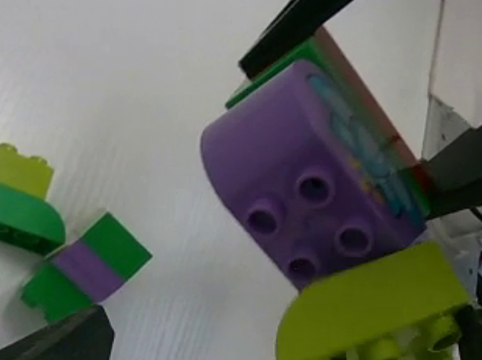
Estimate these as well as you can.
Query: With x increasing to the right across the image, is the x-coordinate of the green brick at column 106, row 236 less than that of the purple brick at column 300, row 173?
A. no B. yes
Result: B
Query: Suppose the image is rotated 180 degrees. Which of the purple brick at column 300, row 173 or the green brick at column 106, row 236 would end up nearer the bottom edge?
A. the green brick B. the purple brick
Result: B
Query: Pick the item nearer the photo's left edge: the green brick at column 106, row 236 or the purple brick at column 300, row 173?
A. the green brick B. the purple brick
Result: A
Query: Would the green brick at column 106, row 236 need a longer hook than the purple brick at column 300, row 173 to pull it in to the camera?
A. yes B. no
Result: A
